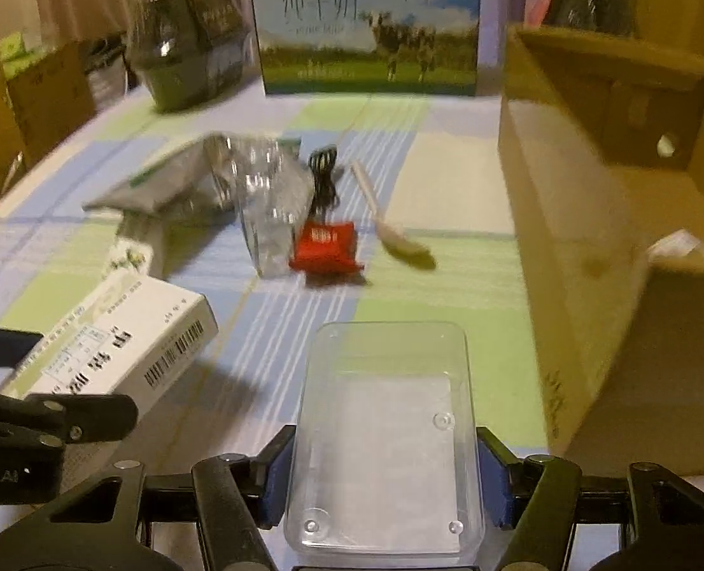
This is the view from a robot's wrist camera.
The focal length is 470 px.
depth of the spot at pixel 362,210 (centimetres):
37.0
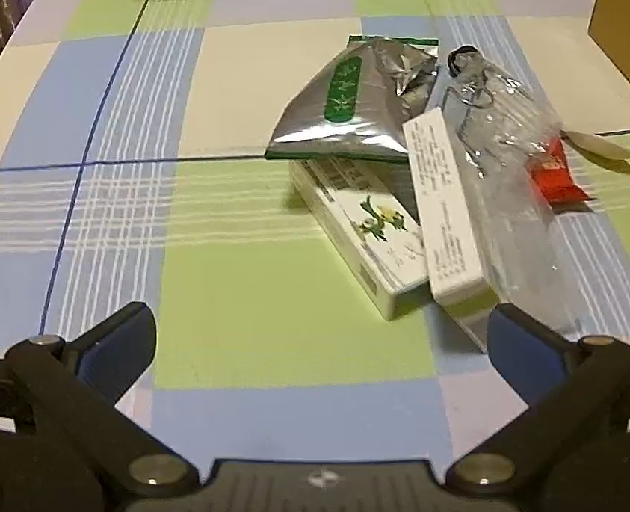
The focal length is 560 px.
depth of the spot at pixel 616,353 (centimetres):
9.0
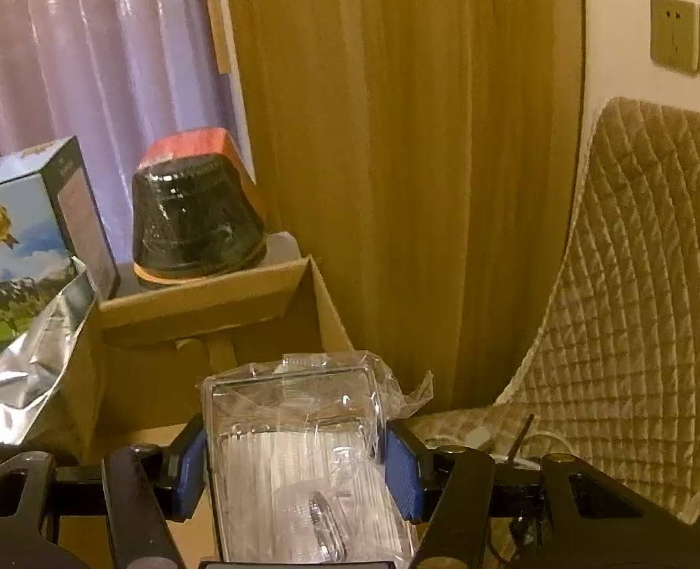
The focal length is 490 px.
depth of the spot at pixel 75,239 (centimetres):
44.3
